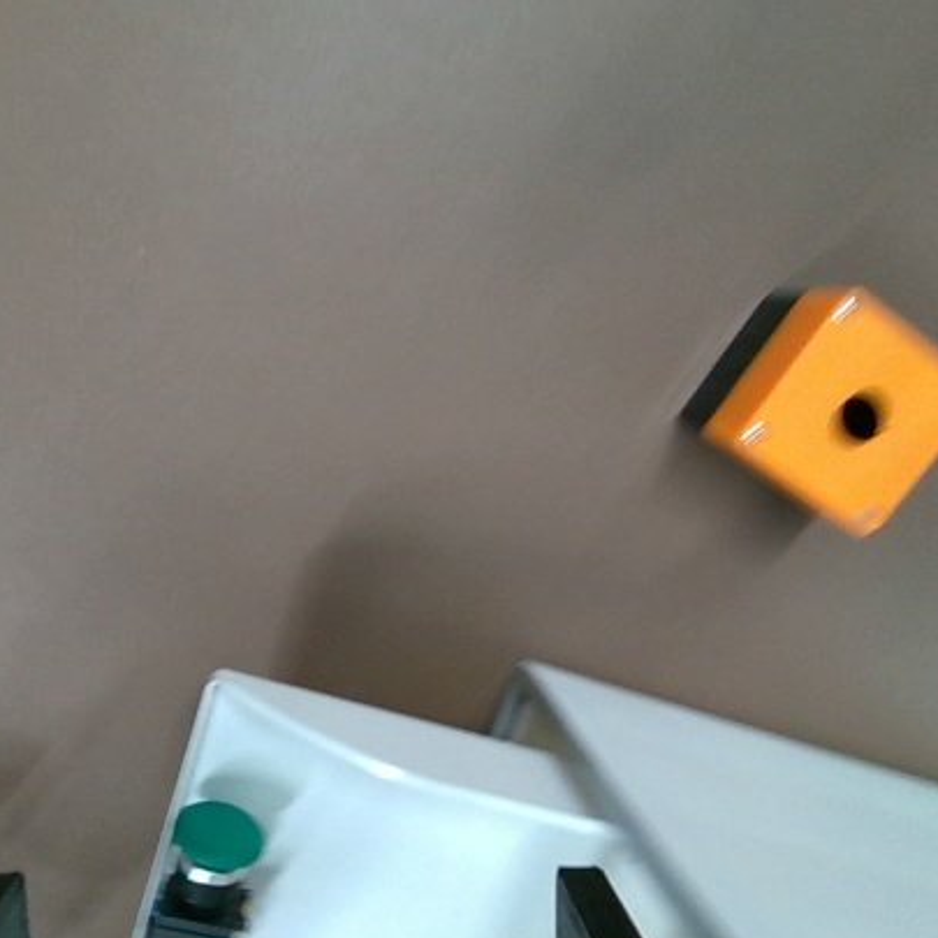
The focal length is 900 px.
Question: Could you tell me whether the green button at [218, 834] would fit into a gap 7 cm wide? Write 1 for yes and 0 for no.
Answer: 1

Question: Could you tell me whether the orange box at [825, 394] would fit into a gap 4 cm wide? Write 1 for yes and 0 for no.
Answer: 0

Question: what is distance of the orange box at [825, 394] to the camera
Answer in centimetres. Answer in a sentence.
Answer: The range from the camera to the orange box at [825, 394] is 36.2 cm.

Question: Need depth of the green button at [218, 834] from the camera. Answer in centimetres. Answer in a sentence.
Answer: Relative to the camera, the green button at [218, 834] sits at a depth of 35.1 cm.

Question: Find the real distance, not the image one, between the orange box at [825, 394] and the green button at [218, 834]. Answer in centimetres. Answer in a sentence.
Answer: The distance from the orange box at [825, 394] to the green button at [218, 834] is 30.1 cm.

